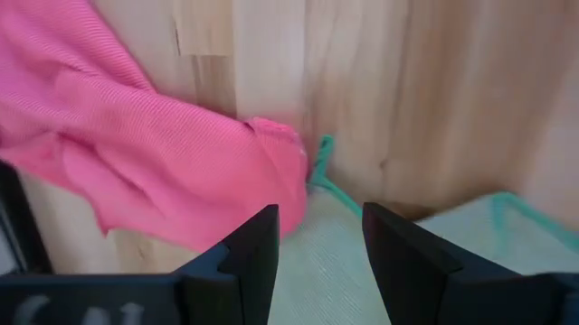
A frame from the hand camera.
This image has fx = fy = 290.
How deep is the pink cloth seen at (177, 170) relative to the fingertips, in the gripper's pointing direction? The forward distance from the fingertips along the gripper's pointing direction to the pink cloth seen at (177, 170) is 3.6 inches.
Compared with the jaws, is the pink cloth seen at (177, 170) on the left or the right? To bring the tool in line with the pink cloth seen at (177, 170), nudge it left.
